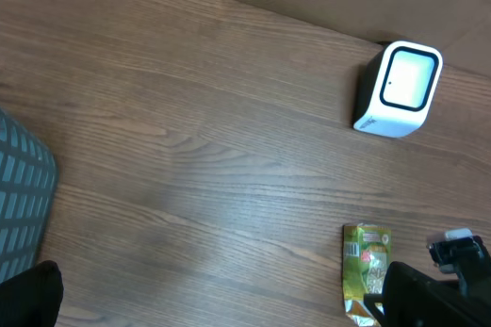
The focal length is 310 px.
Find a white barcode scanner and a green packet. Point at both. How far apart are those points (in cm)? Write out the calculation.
White barcode scanner: pixel (397, 88), depth ≈ 44.1 cm
Green packet: pixel (368, 238), depth ≈ 45.2 cm
Offset in the image plane ≈ 22.5 cm
Depth offset = 45.2 - 44.1 = 1.1 cm
Straight-line distance = √(offset in the image plane² + depth offset²) = √(22.5² + 1.1²) = 22.5 cm
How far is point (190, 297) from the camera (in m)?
0.44
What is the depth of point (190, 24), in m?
0.51
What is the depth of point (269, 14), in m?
0.52
